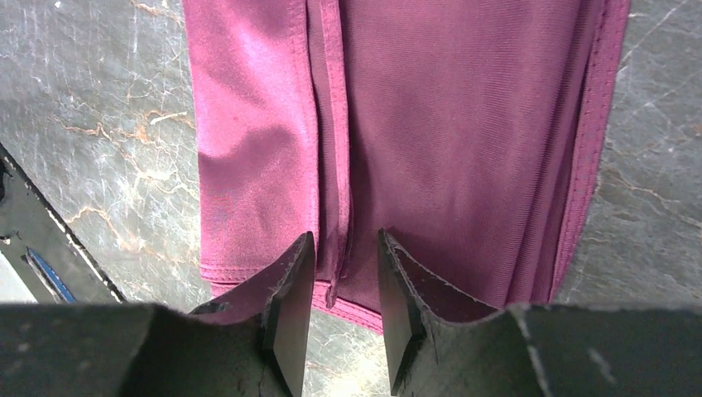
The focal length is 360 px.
In gripper-forward terms, how far away is the cloth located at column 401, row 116 from the tips? Tell me briefly.
=> Something like 2.7 cm.
left or right to line up w/ the cloth? Tell me briefly.
=> Looks like right.
